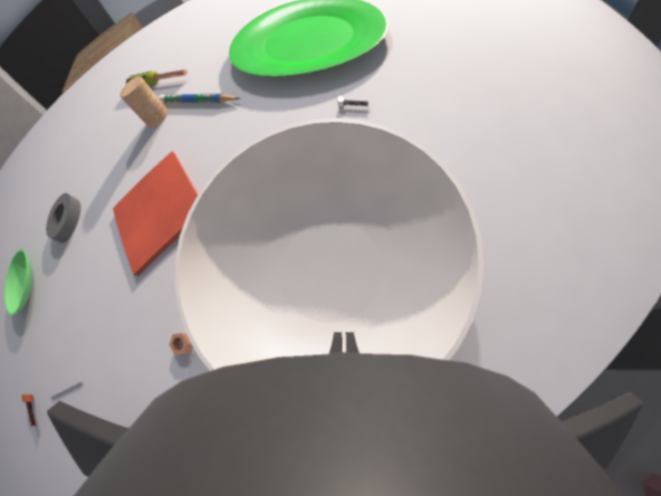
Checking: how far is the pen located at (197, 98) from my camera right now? Approximately 27.7 centimetres
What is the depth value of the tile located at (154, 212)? Approximately 23.9 centimetres
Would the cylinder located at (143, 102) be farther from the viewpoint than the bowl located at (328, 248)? Yep
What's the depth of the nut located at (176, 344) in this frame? Approximately 20.1 centimetres
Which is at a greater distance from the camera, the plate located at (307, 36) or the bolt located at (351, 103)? The plate
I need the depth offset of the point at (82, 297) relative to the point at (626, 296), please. Approximately 7.8 centimetres
